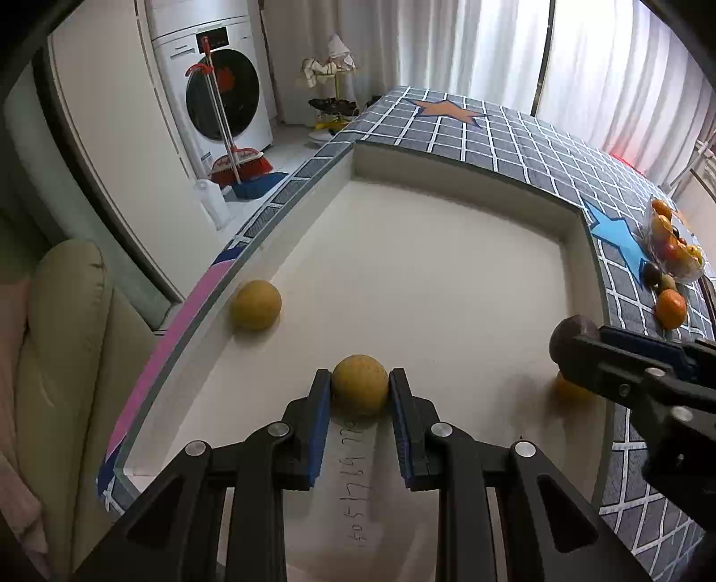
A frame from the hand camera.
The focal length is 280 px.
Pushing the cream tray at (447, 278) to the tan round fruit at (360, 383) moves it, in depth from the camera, closer
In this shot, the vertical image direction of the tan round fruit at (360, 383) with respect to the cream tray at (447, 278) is down.
